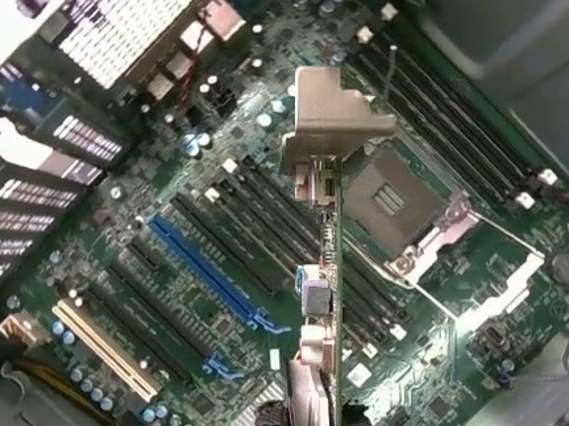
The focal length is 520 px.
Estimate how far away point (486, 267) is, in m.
0.340
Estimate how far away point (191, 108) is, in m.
0.318
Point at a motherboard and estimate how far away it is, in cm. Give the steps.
Pixel: (160, 291)
Endpoints: (141, 113), (472, 415)
Size in pixels = √((472 − 141)² + (415 − 113)²) = 448 px
Real size ≈ 29.5 cm
Depth = focal length × real size ÷ size in pixels = 520 × 29.5 ÷ 448 = 34.2 cm
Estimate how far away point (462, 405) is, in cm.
34.5
